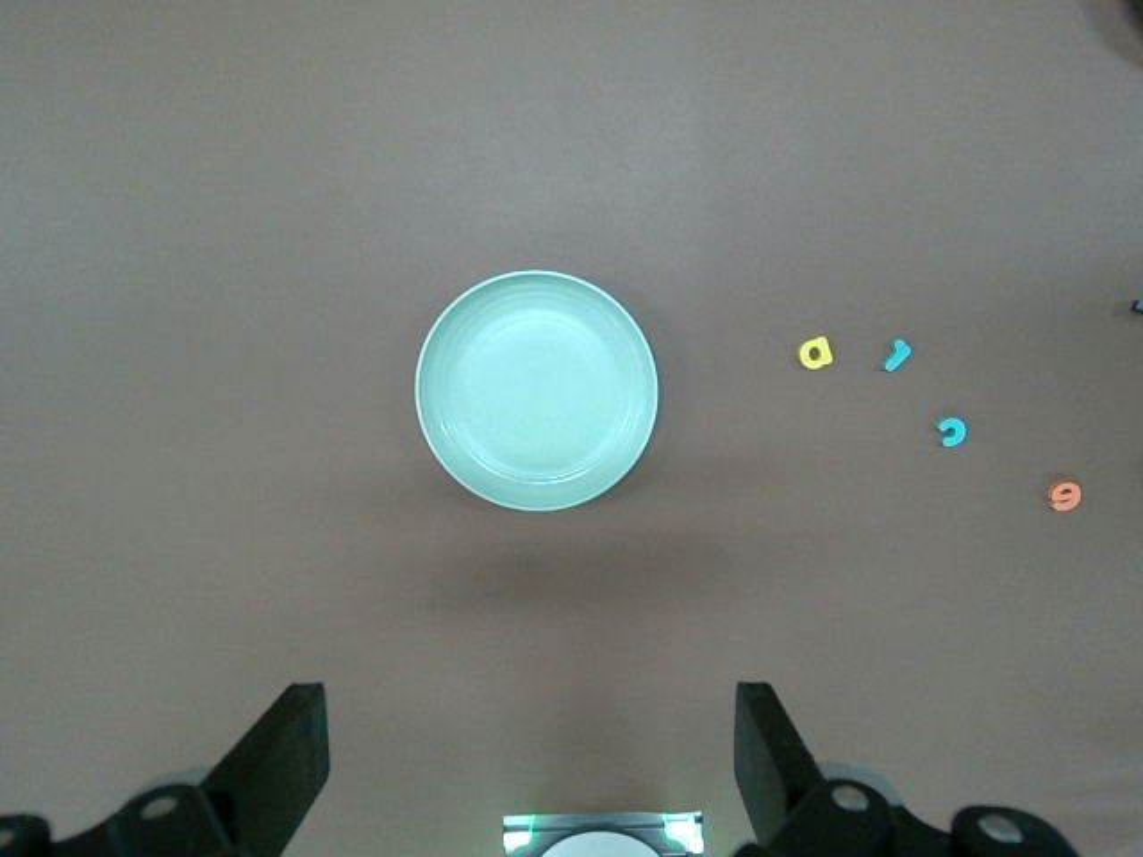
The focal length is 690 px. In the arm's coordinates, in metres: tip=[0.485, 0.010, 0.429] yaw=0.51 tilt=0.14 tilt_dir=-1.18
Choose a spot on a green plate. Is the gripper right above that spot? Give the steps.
Green plate: pixel (538, 384)
Where the gripper would land: (572, 393)
Gap right in the picture ≈ -0.029 m
Gap up in the picture ≈ 0.008 m
Picture right, in the arm's axes = (cos(yaw), sin(yaw)) = (cos(0.51), sin(0.51)) = (0.873, 0.488)
Picture up, in the arm's axes = (-sin(yaw), cos(yaw)) = (-0.488, 0.873)
Move = gap right × picture right + gap up × picture up = -0.029 × (0.873, 0.488) + 0.008 × (-0.488, 0.873) = (-0.029, -0.007) m
New position = tip + move = (0.485, 0.010) + (-0.029, -0.007) = (0.456, 0.003) m
Distance to move = √((-0.029)² + (-0.007)²) = 0.030 m
Lined up (within 0.02 m)? 0.030 ≥ 0.02, so no
